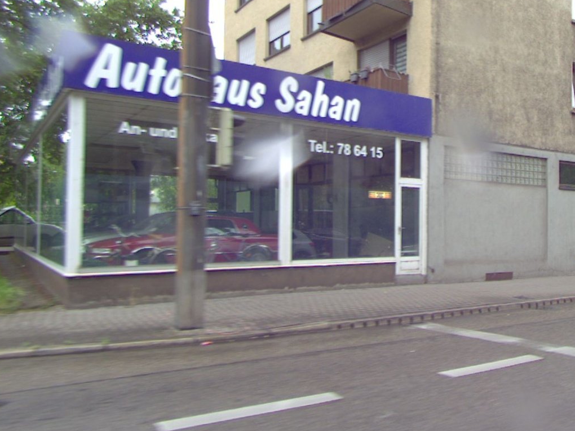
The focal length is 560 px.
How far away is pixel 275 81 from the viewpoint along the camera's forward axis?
11.5 metres

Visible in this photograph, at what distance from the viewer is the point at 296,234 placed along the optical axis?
19.8 meters

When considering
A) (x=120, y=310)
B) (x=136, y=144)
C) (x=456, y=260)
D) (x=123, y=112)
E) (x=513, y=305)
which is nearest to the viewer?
(x=120, y=310)

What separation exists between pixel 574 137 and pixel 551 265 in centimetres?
403

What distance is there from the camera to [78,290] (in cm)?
996

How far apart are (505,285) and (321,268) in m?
4.65

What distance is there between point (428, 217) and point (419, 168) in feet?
3.96

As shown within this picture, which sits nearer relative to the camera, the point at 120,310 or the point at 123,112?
the point at 120,310

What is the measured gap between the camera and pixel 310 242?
1788 centimetres

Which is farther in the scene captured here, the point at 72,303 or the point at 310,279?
the point at 310,279

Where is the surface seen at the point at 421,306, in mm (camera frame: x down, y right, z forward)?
(1628, 2504, 10097)

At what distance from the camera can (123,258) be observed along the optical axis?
10.9 meters

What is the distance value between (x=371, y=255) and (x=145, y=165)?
9.64m

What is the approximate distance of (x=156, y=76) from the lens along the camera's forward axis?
10.4 meters

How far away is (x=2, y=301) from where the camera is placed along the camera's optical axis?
32.8ft

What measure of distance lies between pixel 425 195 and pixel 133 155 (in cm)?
1008

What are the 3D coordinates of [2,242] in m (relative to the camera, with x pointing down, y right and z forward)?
(0.99, -10.86, 23.55)

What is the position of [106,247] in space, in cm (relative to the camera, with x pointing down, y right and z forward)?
(59, -337, 1126)

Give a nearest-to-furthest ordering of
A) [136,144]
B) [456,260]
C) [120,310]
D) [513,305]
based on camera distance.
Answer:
[120,310] → [513,305] → [456,260] → [136,144]

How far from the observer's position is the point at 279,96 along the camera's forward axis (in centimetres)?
1154

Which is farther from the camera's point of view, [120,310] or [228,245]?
[228,245]

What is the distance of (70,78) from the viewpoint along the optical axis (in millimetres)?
9767

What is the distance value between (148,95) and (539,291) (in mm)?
9097
